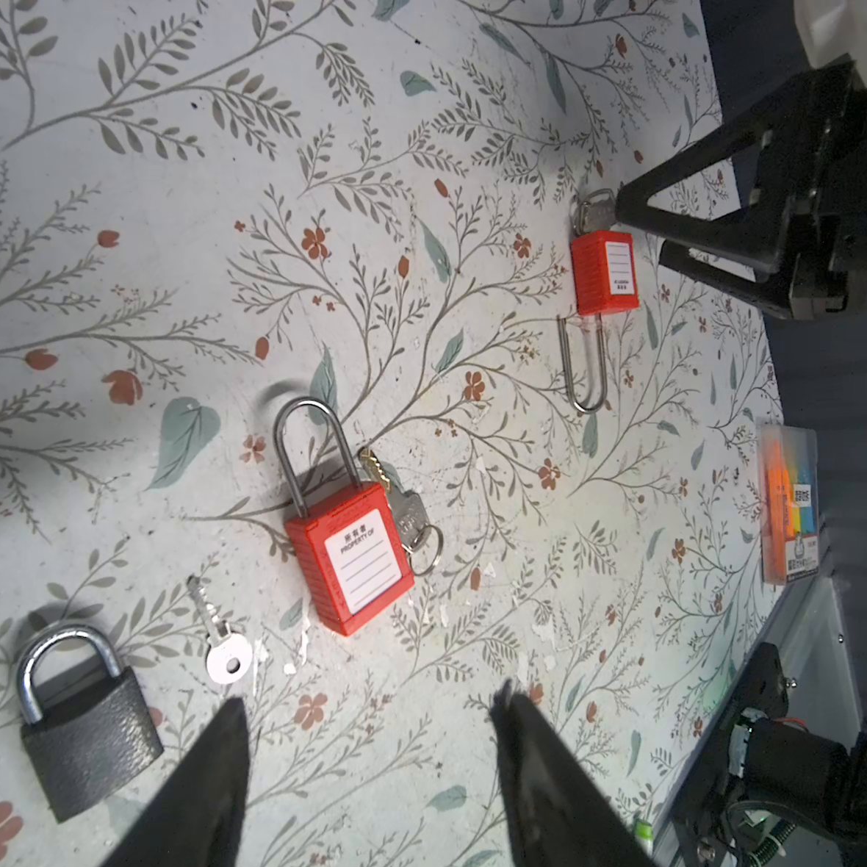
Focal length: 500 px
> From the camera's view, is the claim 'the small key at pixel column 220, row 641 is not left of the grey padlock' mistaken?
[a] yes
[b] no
[b]
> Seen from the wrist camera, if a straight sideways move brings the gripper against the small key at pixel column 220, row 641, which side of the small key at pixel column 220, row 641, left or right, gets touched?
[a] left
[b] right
[b]
